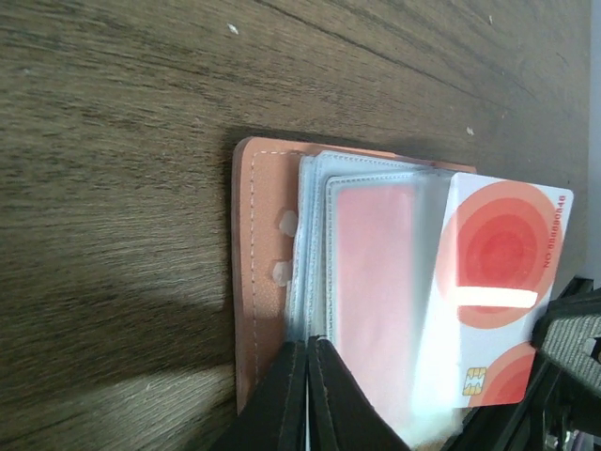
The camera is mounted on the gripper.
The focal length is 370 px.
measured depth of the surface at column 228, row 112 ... 8.6 centimetres.
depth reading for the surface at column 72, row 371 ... 6.4 centimetres.
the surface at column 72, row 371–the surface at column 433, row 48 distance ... 17.5 centimetres.
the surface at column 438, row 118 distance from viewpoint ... 16.8 centimetres.
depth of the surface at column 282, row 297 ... 9.2 centimetres.
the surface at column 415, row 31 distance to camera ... 15.1 centimetres.
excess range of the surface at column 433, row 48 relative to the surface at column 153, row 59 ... 9.0 centimetres.
